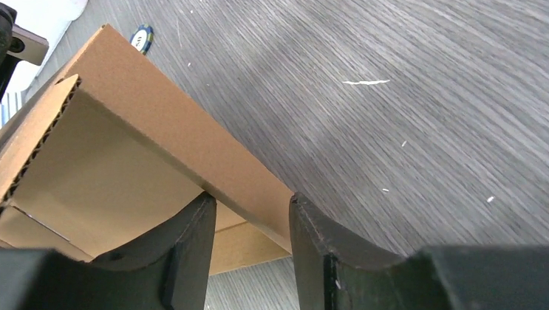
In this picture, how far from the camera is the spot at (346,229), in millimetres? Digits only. 97
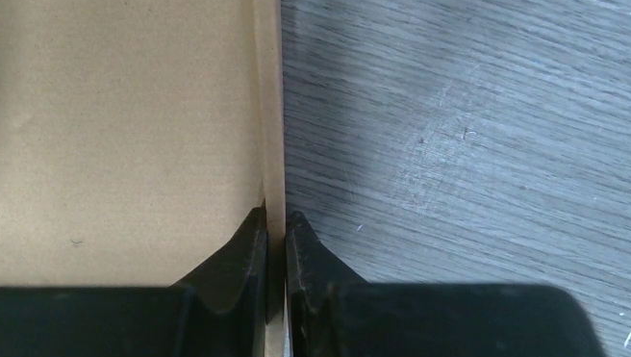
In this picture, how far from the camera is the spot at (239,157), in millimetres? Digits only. 143
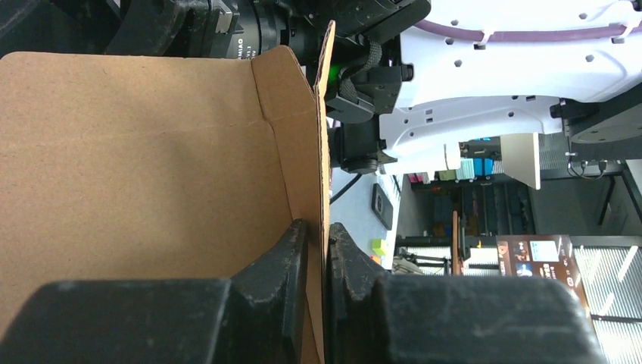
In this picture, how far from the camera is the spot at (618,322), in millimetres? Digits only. 3363
